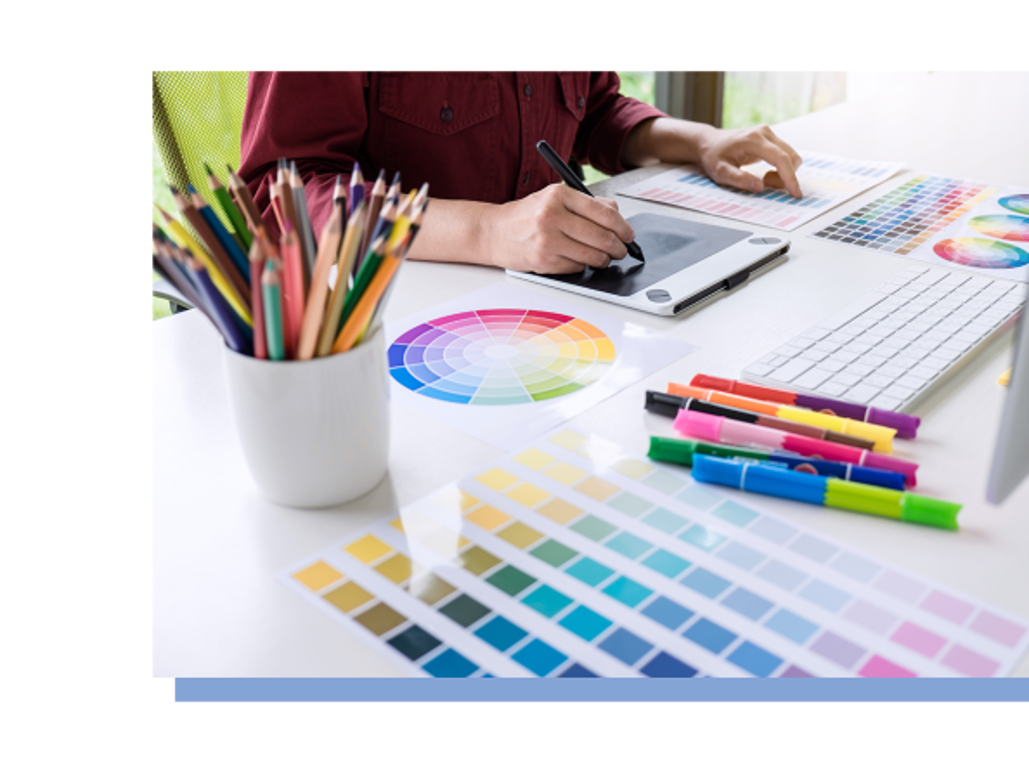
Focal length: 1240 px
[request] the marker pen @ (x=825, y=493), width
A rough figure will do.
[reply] 12 mm
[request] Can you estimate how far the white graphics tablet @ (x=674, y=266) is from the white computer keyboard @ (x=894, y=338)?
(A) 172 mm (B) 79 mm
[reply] A
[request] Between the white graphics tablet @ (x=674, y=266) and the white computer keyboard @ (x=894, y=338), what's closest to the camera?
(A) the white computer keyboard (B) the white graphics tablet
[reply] A
